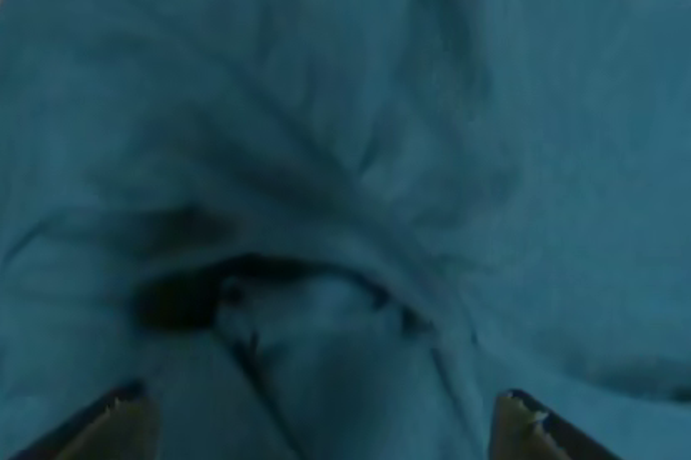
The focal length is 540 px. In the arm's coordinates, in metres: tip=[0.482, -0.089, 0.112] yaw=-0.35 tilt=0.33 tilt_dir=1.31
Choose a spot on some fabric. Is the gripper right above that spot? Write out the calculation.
Fabric: at (380, 167)
Spot straight below the gripper: (331, 266)
Error right in the picture ≈ 0.018 m
Error up in the picture ≈ 0.038 m
Picture right, in the arm's axes = (cos(yaw), sin(yaw)) = (cos(-0.35), sin(-0.35)) = (0.939, -0.343)
Picture up, in the arm's axes = (-sin(yaw), cos(yaw)) = (0.343, 0.939)
Move = error right × picture right + error up × picture up = 0.018 × (0.939, -0.343) + 0.038 × (0.343, 0.939) = (0.030, 0.030) m
Target = tip + move = (0.482, -0.089) + (0.030, 0.030) = (0.512, -0.059) m
Distance to move = √(0.030² + 0.030²) = 0.042 m
Lined up (within 0.02 m)? 0.042 ≥ 0.02, so no
